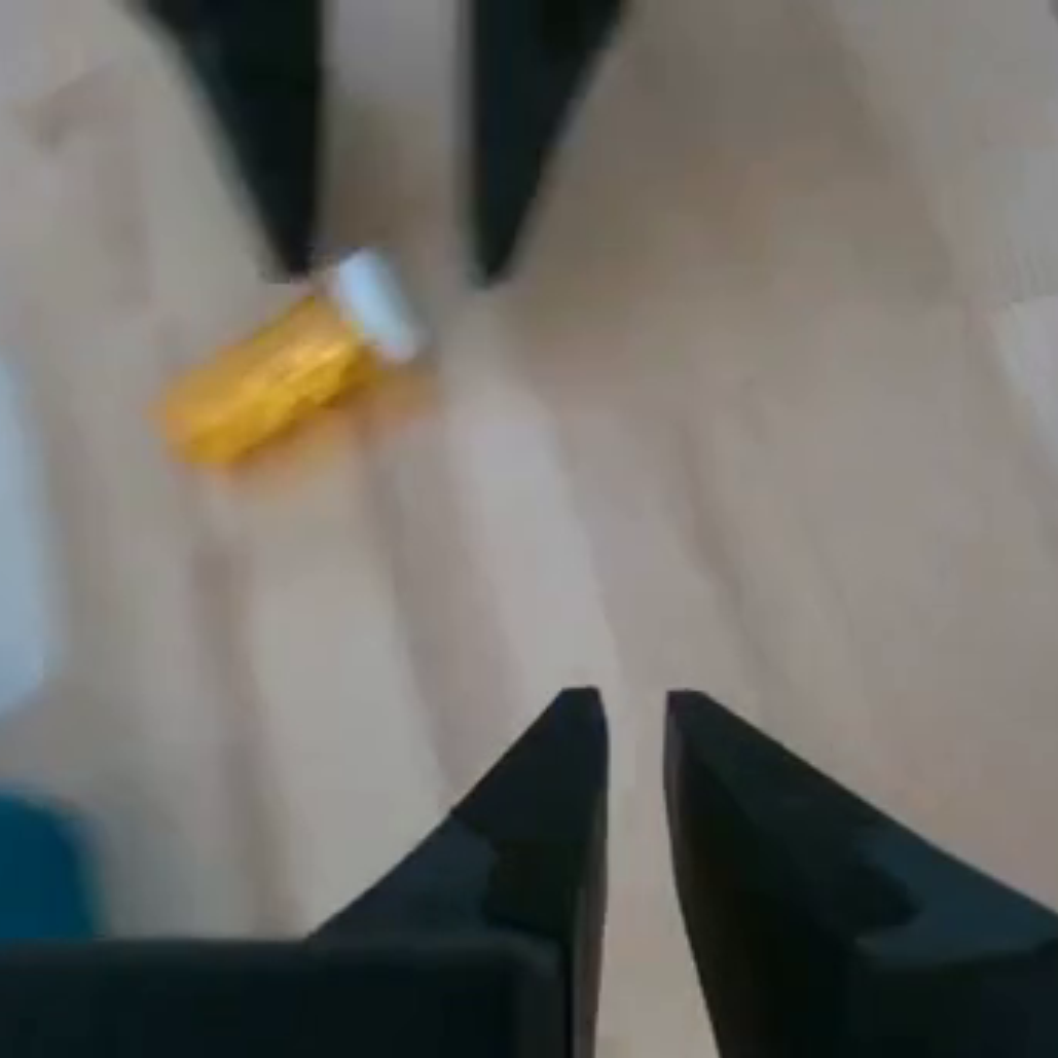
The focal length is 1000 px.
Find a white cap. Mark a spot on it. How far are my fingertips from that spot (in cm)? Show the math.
Where the fingertips would meet: pixel (637, 738), depth: about 11.0 cm
White cap: pixel (368, 294), depth: about 22.8 cm
Ahead = object depth - fingertip depth = 22.8 - 11.0 = 11.8 cm
Right of the fingertips: about -5.0 cm
Down from the fingertips: about -8.1 cm
Distance = sqrt(ahead^2 + right^2 + down^2) = sqrt(11.8^2 + (-5.0)^2 + (-8.1)^2) = 15.2 cm
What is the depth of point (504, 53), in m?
0.186
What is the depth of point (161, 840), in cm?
22.5
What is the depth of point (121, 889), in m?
0.225
